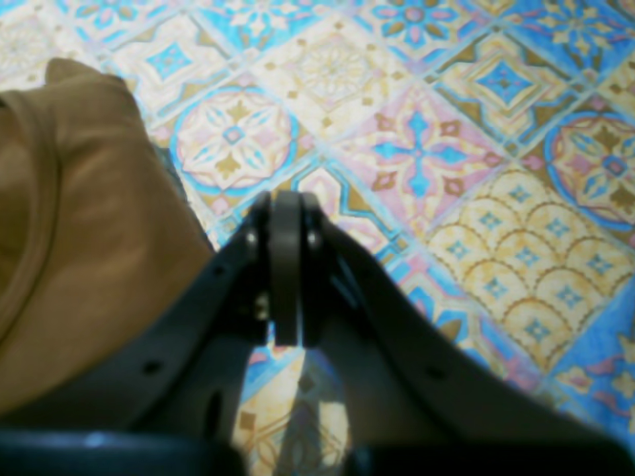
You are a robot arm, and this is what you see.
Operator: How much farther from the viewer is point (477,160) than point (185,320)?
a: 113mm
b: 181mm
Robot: b
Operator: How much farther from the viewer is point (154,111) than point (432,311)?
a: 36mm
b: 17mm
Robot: a
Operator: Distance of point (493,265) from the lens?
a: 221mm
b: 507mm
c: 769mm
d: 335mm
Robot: a
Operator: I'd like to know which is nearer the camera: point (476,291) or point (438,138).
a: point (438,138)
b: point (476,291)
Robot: b
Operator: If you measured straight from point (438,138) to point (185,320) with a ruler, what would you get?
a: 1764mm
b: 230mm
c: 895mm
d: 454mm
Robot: b
